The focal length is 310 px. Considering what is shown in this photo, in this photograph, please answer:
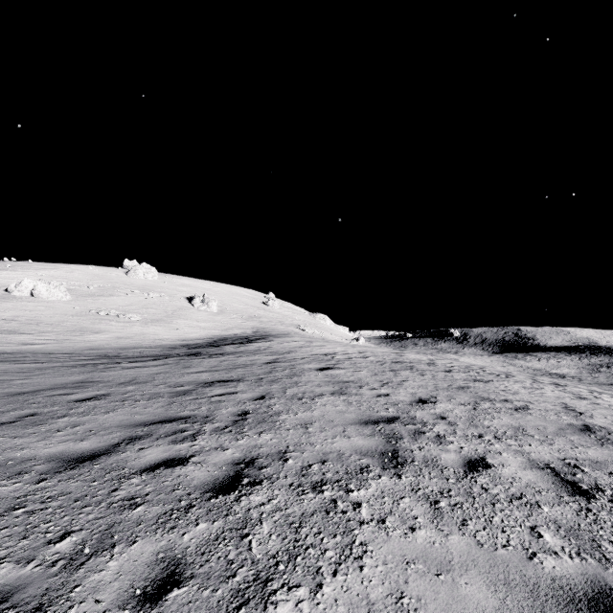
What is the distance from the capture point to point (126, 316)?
43188 millimetres

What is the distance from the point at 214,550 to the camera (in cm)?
241

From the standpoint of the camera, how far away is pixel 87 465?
3.85 meters

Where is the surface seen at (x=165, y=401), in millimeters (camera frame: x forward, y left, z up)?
(7156, 3299, -2225)

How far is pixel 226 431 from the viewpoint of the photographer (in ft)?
16.9

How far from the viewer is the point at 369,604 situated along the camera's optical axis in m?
1.97

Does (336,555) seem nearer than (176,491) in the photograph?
Yes

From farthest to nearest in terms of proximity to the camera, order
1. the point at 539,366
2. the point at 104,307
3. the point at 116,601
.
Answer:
the point at 539,366
the point at 104,307
the point at 116,601

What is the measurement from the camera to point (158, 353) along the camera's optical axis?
66.1ft

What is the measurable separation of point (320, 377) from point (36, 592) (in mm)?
8923

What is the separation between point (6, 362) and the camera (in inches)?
550

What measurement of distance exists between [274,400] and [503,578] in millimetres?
5509

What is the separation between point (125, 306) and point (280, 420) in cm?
5171

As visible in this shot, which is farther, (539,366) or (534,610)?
(539,366)

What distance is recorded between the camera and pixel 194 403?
698cm

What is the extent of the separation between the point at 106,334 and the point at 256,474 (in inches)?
1457

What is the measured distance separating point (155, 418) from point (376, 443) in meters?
4.13

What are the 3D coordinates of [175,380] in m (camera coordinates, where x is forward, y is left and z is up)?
(9.98, 4.26, -2.42)

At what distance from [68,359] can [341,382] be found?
14.7 meters

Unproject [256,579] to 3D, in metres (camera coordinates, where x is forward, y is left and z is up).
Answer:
(2.14, 0.35, -1.91)

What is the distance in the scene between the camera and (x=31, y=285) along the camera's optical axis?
44.0m

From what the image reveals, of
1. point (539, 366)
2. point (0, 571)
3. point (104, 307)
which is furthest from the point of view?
point (539, 366)
